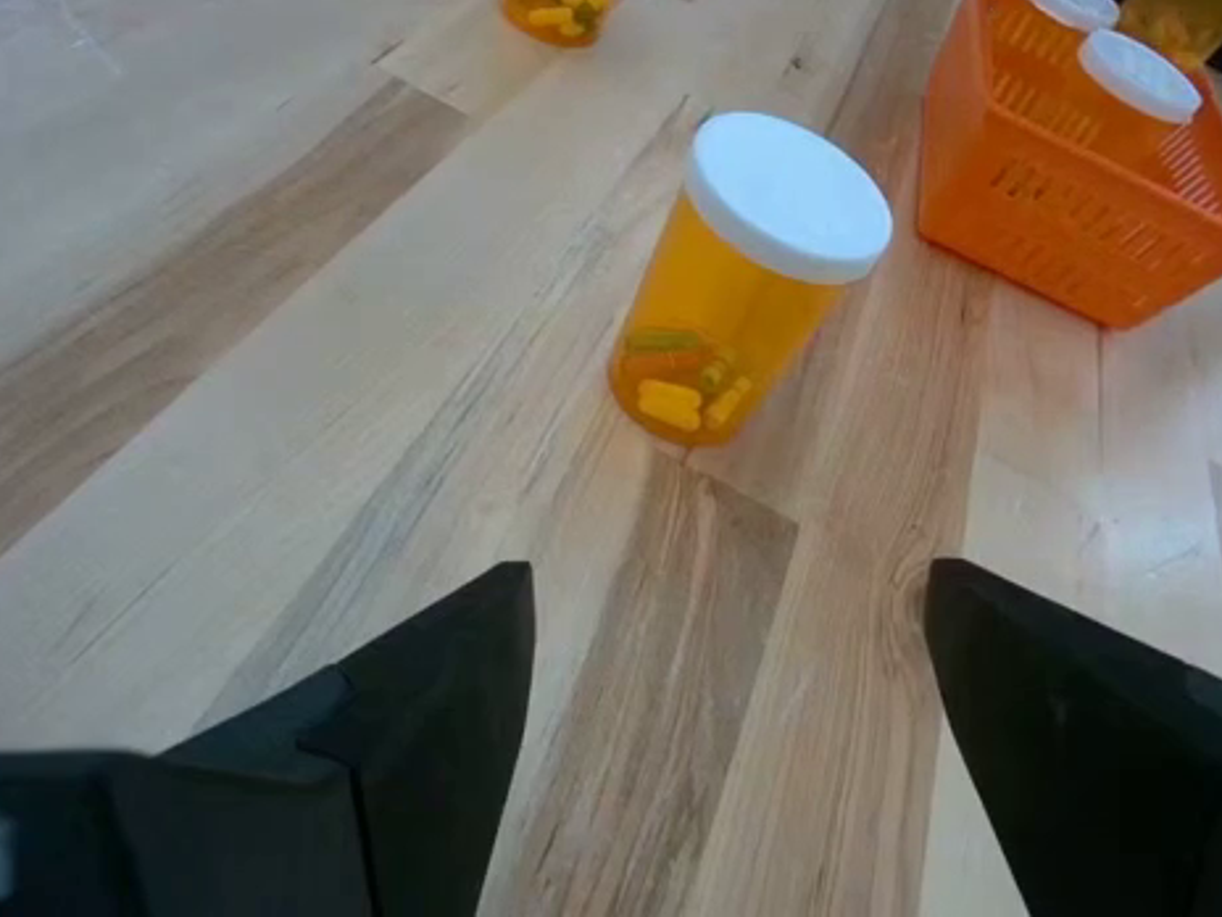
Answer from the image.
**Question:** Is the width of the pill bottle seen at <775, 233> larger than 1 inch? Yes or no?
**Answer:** yes

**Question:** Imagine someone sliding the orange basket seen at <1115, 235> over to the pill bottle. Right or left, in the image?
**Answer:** left

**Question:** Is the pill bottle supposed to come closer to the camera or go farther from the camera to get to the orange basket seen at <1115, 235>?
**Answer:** farther

